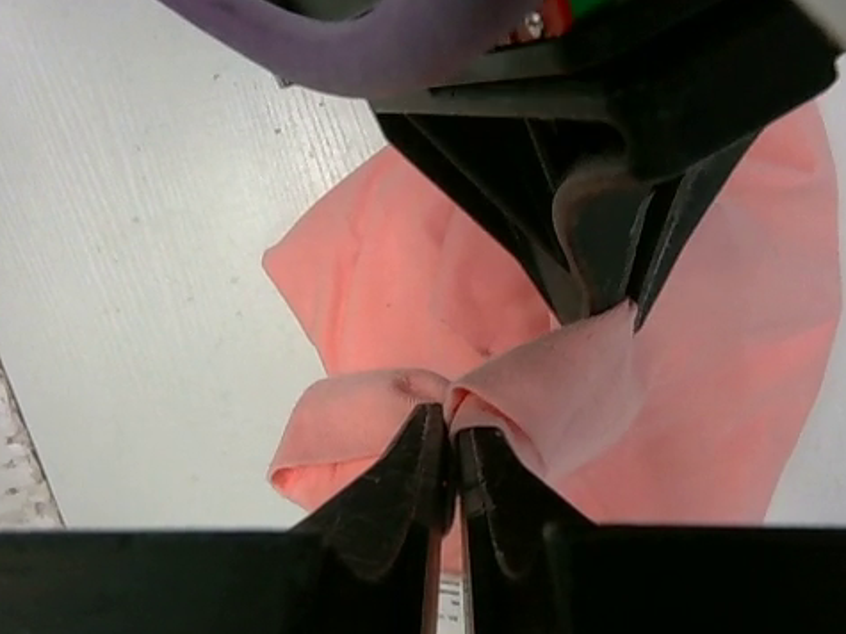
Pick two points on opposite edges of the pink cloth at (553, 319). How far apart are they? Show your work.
True span ≈ 24.3 cm
Edge pixels: (303, 326), (837, 312)
Span in the image = √((837 - 303)² + (326 - 312)²) = 534 px
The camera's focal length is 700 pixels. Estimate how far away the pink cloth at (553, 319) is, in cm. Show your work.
Depth = focal length · true span / span in the image = 700 · 24.3 / 534 = 31.9 cm
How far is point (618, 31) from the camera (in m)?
0.068
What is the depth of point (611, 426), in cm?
15.8
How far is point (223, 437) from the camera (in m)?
0.366
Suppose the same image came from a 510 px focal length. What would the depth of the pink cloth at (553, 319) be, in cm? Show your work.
Depth = focal length · true span / span in the image = 510 · 24.3 / 534 = 23.2 cm
